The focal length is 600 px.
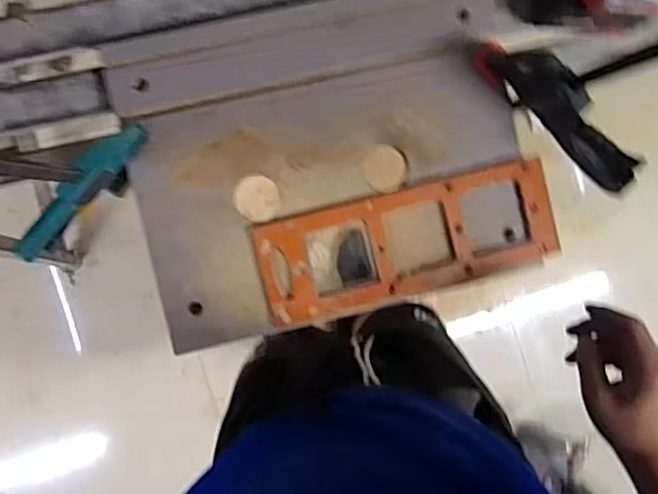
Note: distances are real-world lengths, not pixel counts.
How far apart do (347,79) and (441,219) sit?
0.178 m

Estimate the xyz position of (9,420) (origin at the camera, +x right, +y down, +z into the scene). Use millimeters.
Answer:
(-767, 415, 1433)

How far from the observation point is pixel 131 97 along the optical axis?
2.026 feet

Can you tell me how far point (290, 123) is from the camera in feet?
2.071

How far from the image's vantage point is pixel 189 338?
631 millimetres

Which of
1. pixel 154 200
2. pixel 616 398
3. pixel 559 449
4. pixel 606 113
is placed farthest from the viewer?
pixel 606 113

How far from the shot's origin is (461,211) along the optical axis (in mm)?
653

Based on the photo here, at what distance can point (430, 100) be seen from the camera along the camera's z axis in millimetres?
642

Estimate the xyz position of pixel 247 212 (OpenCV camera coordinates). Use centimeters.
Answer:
(-8.7, -3.7, 64.1)

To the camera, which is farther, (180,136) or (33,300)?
(33,300)

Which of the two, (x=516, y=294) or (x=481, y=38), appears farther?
(x=516, y=294)

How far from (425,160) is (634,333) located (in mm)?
264

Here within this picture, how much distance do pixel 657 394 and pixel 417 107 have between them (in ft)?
1.143

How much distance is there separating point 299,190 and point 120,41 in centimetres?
24.1

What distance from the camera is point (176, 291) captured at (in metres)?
0.629

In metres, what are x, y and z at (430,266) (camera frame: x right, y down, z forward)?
(0.108, 0.021, 0.652)

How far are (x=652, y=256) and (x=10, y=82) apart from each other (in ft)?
5.585

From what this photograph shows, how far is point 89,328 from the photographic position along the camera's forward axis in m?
1.466

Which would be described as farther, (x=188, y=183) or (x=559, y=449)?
(x=559, y=449)

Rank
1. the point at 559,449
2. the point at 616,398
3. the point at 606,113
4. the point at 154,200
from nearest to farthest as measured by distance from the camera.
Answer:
1. the point at 616,398
2. the point at 154,200
3. the point at 559,449
4. the point at 606,113

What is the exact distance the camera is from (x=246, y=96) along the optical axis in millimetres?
624

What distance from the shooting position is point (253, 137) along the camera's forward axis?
24.83 inches

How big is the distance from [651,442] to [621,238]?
140.4 centimetres
